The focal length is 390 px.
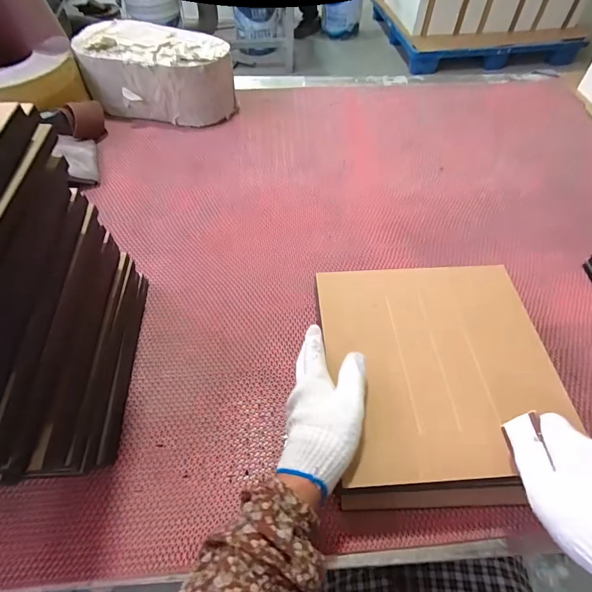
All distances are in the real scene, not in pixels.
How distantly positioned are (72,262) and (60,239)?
2.6cm

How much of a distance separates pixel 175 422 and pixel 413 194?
52.7 centimetres

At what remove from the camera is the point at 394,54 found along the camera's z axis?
2240 millimetres

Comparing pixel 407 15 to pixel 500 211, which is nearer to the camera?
pixel 500 211

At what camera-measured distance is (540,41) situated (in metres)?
2.100

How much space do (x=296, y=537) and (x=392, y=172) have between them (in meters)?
0.609

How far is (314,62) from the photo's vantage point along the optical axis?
2.292 metres

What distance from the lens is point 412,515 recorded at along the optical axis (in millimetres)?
396

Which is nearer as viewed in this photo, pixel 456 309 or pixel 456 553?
pixel 456 553

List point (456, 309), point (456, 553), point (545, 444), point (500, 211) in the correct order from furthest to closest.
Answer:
1. point (500, 211)
2. point (456, 309)
3. point (456, 553)
4. point (545, 444)

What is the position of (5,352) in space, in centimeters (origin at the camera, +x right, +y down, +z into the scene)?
(-18.2, 3.6, 24.3)

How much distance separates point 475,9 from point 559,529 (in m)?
2.604

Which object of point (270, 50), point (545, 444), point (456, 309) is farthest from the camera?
point (270, 50)

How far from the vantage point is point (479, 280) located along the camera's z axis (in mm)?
477

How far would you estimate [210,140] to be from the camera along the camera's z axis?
74.3 cm

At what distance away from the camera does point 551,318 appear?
0.543m

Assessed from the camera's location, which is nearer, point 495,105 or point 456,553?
point 456,553

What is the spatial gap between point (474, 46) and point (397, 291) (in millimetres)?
2311

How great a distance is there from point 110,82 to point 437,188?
63.1cm

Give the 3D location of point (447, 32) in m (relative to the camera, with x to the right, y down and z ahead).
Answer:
(0.822, -1.431, 2.102)

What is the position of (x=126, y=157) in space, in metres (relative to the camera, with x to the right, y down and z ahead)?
(-0.305, -0.249, 0.694)

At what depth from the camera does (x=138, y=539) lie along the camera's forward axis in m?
0.385

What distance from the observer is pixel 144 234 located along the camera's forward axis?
1.869 feet
